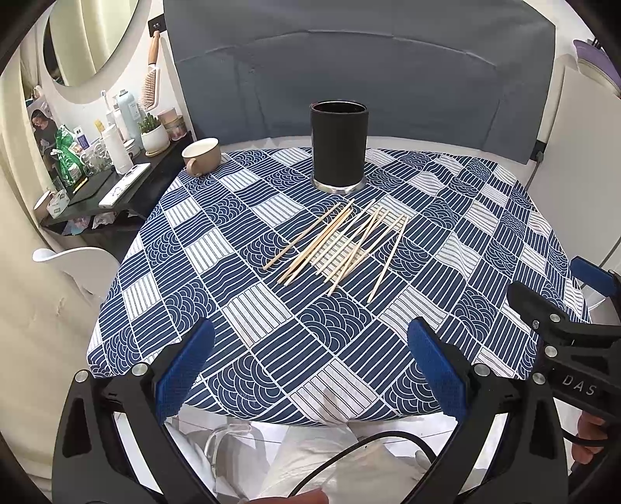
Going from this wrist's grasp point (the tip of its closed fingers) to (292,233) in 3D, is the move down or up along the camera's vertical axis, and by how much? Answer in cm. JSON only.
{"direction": "up", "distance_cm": 6.7}

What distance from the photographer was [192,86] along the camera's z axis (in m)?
0.497

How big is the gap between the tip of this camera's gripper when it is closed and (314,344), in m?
0.165

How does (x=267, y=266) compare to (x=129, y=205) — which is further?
(x=129, y=205)

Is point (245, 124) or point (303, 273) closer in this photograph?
point (303, 273)

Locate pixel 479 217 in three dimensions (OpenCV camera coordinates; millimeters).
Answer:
(358, -75, 406)

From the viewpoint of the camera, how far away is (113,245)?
510 millimetres

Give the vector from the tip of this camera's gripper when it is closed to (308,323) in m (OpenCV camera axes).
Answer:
(-0.001, 0.055, 0.164)

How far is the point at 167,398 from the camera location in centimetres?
6.1

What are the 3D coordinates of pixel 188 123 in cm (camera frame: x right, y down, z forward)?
(-37.3, -40.2, 58.9)

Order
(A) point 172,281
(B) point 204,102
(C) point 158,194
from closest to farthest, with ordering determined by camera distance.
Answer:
(A) point 172,281, (C) point 158,194, (B) point 204,102

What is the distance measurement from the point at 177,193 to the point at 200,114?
0.916ft

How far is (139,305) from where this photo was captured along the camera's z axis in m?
0.315

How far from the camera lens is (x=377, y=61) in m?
0.438

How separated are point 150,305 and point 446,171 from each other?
684 millimetres

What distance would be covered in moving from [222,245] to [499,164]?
2.537ft

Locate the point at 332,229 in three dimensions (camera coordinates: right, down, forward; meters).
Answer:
(0.038, -0.039, 0.395)

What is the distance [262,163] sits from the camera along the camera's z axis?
0.555 m

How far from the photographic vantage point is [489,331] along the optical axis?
0.259 metres

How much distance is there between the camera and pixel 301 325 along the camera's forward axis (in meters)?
0.295

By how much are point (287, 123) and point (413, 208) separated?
426mm

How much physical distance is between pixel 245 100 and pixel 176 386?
2.240ft

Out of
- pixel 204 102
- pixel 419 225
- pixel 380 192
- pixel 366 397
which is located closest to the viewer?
pixel 366 397

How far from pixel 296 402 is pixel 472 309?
0.901 feet

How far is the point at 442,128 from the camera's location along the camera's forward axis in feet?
1.846

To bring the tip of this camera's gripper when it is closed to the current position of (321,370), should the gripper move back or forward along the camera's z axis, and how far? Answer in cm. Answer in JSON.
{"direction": "forward", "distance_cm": 12.6}
